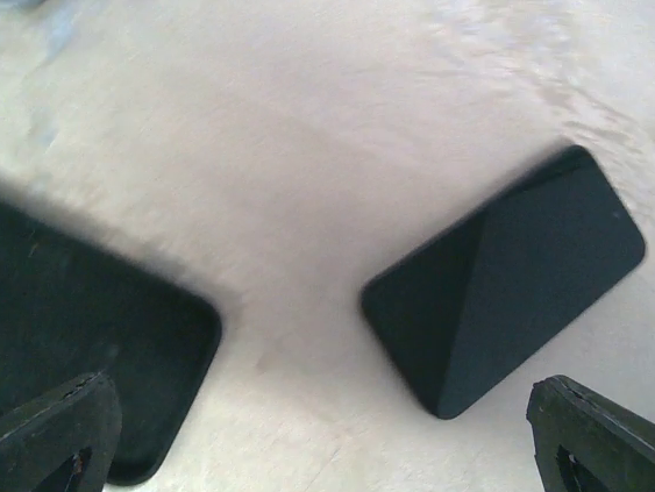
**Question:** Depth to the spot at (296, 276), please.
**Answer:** 7.7 in

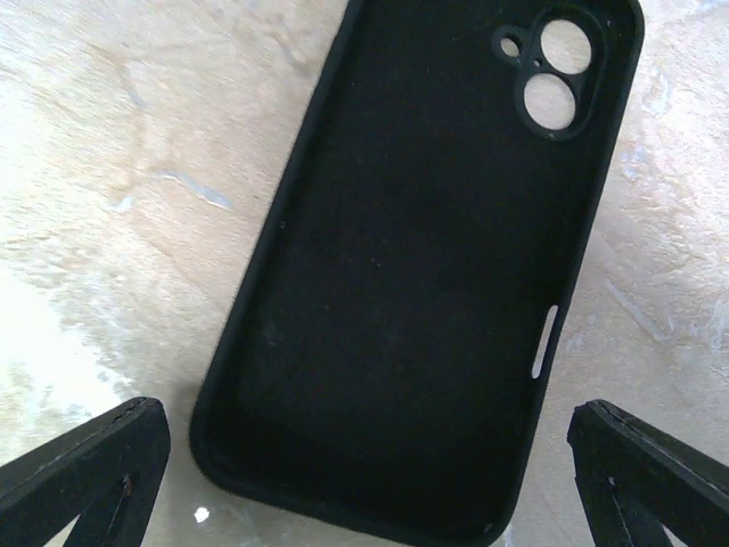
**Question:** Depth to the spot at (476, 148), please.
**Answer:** 4.6 in

